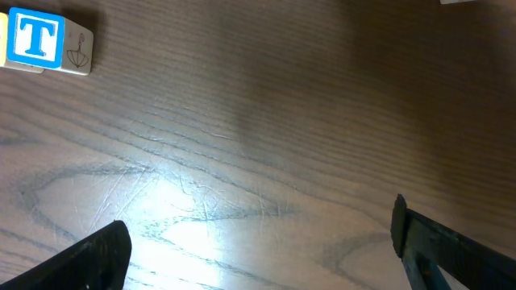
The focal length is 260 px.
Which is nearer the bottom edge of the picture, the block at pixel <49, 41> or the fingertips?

the fingertips

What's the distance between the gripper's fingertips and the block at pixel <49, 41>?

159 millimeters

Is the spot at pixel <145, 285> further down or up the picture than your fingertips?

down

